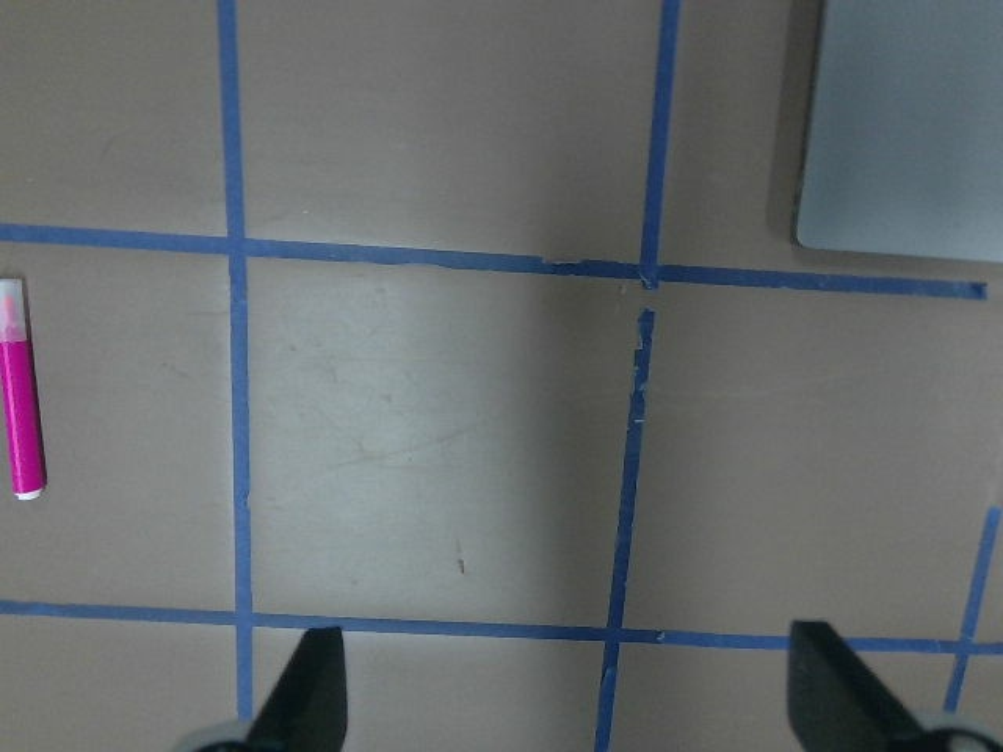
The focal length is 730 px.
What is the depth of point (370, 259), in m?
0.425
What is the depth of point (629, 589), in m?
0.479
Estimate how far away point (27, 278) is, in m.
0.422
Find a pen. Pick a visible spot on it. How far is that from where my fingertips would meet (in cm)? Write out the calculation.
Where the fingertips would meet: pixel (562, 639), depth ≈ 16.0 cm
Pen: pixel (16, 348), depth ≈ 42.4 cm
Ahead = object depth - fingertip depth = 42.4 - 16.0 = 26.4 cm
Right of the fingertips ≈ -29.9 cm
Down from the fingertips ≈ -7.5 cm
Distance = √(ahead² + right² + down²) = √(26.4² + (-29.9)² + (-7.5)²) = 40.6 cm
